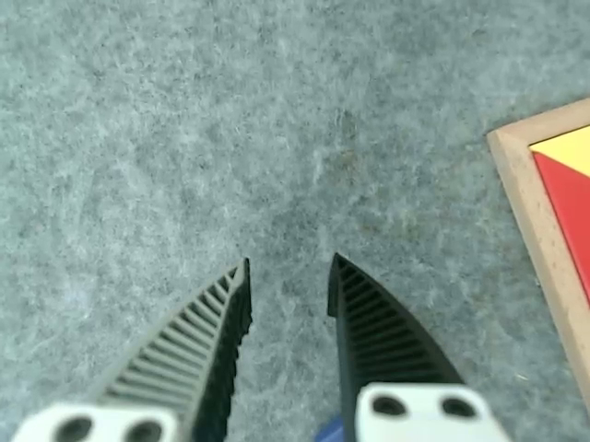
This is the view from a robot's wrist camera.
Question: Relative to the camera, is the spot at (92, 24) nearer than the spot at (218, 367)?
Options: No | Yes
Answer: No

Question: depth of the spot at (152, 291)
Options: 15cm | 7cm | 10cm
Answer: 15cm

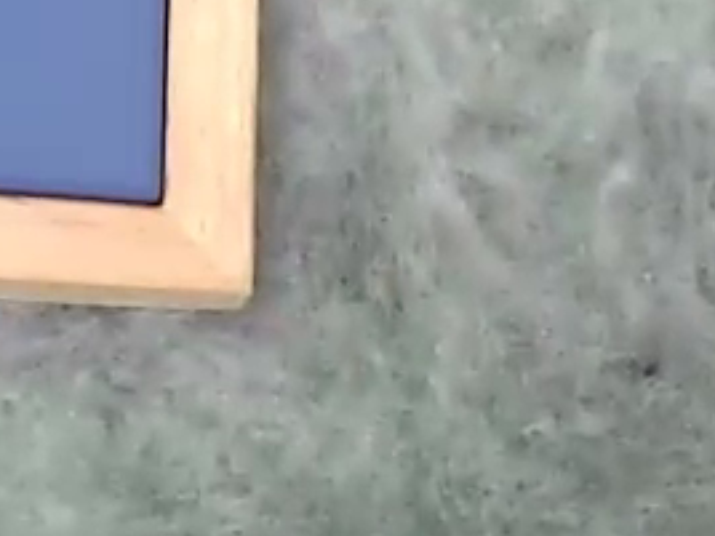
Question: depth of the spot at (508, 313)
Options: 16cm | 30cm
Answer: 16cm

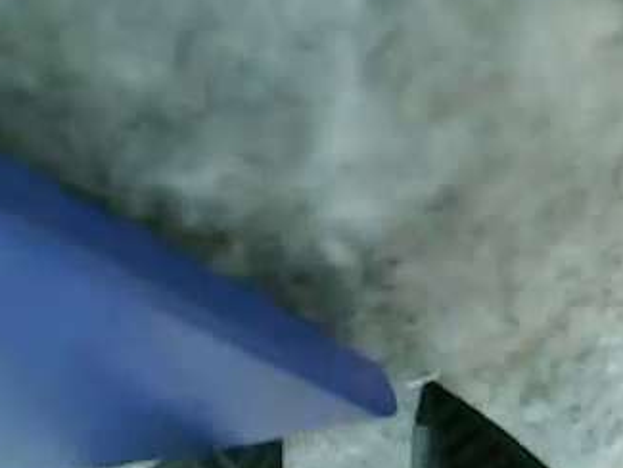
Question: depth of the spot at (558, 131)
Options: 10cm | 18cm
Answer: 10cm

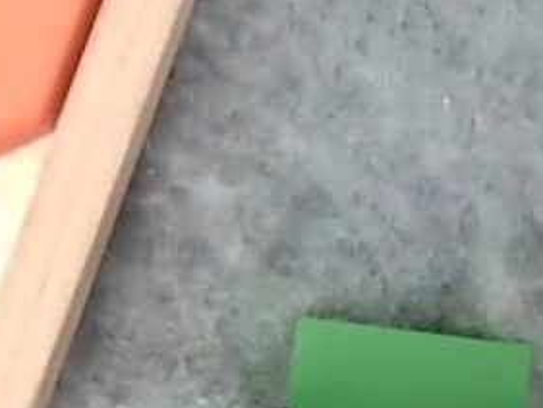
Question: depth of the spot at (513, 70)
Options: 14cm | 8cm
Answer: 14cm

